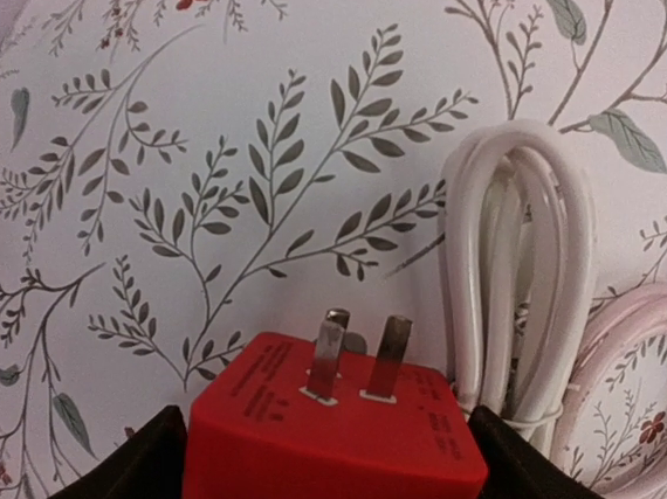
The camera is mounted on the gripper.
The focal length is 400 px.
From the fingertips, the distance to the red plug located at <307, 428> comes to 27 mm.
